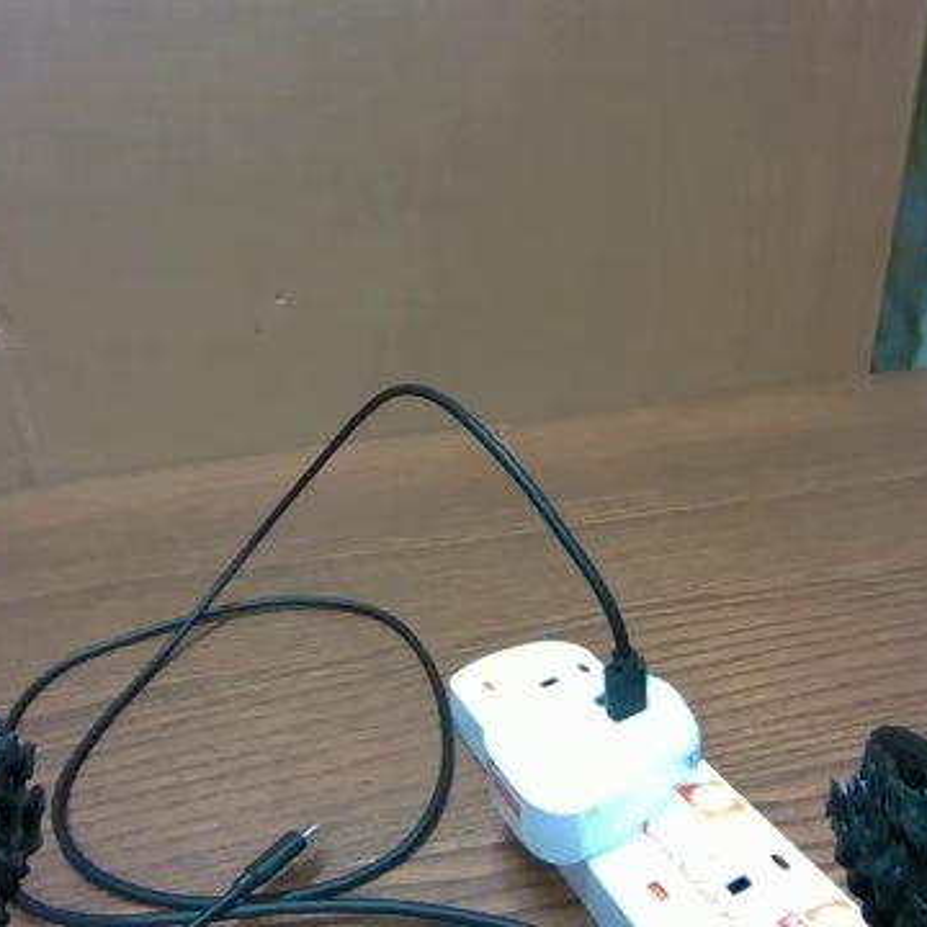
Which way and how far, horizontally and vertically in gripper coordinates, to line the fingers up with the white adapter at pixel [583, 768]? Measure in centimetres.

right: 4.0 centimetres; down: 12.7 centimetres

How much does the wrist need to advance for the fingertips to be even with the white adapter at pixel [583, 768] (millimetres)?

around 128 millimetres

